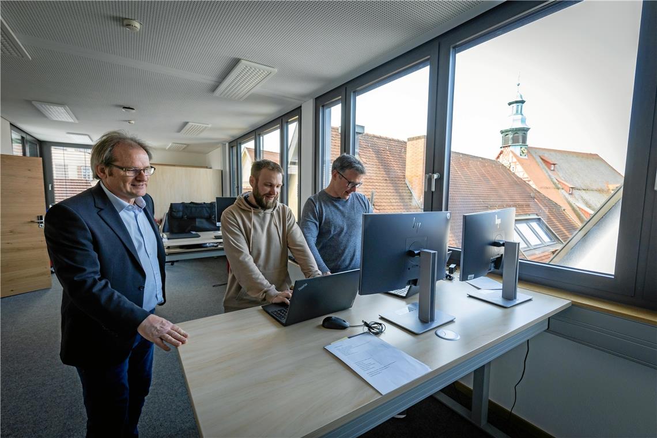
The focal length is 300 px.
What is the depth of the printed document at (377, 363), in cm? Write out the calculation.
Endpoints: (324, 347), (430, 370)
Actual size ~ 36.4 cm
Size in pixels = sqrt((430 - 324)**2 + (370 - 347)**2) = 108 px
Depth = focal length * actual size / size in pixels = 300 * 36.4 / 108 = 101.1 cm
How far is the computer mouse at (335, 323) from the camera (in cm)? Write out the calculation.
Endpoints: (322, 321), (349, 325)
Actual size ~ 11.4 cm
Size in pixels = sqrt((349 - 322)**2 + (325 - 321)**2) = 27 px
Depth = focal length * actual size / size in pixels = 300 * 11.4 / 27 = 126.7 cm
